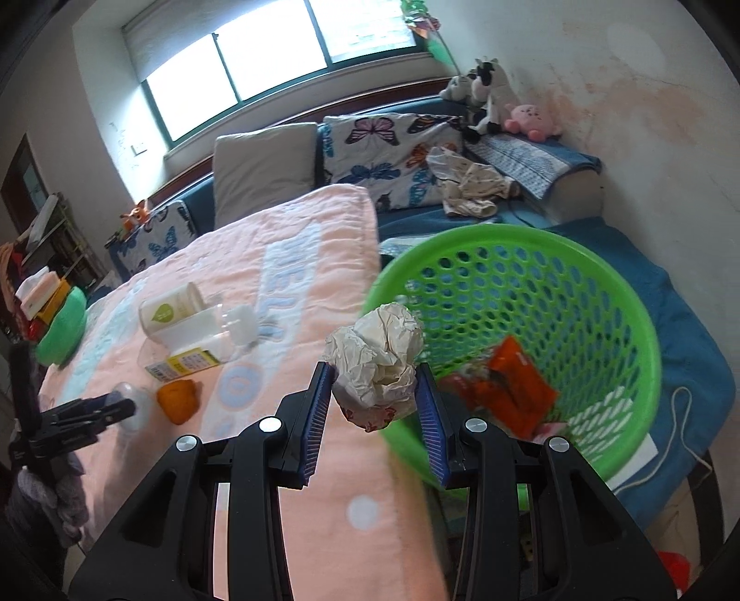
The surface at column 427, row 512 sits 14.2 cm from the camera.
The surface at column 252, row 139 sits 101.1 cm from the camera.
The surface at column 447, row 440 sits 7.3 cm from the camera.
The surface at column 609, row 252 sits 57.7 cm from the camera.
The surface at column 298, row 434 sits 7.4 cm from the camera.
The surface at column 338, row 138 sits 102.8 cm from the camera.
